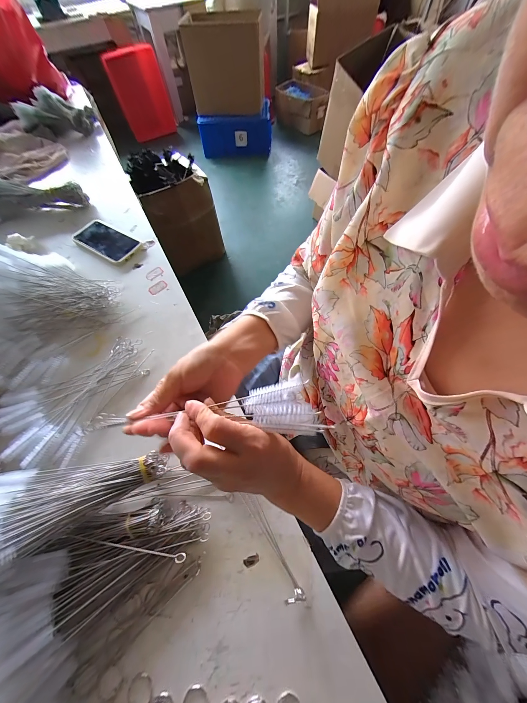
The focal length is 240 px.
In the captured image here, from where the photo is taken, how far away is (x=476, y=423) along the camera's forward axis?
15.7 centimetres

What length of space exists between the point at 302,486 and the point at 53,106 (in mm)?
1274

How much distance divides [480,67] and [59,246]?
2.400ft

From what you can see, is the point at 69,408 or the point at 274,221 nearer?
the point at 69,408

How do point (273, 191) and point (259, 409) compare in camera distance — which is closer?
point (259, 409)

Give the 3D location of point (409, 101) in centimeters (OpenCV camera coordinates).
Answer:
(9.5, -16.3, 15.4)

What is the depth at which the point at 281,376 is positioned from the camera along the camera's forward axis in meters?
0.41

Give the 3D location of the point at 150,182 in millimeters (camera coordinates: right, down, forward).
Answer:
(-547, -812, 1135)

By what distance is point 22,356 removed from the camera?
392 mm

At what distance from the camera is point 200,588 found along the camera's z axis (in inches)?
10.31

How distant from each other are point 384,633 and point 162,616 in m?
0.47

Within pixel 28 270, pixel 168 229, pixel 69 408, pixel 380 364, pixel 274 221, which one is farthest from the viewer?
pixel 274 221

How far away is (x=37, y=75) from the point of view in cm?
89.2

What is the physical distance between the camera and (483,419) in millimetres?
156

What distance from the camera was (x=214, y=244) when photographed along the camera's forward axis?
1.43m

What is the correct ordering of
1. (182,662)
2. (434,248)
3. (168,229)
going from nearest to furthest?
(434,248)
(182,662)
(168,229)

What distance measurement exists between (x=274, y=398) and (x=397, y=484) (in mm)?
137

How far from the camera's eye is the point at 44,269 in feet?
1.43

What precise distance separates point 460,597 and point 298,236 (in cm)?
182.8

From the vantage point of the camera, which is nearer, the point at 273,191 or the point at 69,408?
the point at 69,408

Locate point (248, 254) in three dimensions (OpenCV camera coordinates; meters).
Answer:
(-0.103, -0.675, 1.638)

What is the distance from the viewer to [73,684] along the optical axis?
0.23m

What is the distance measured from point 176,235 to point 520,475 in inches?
55.21
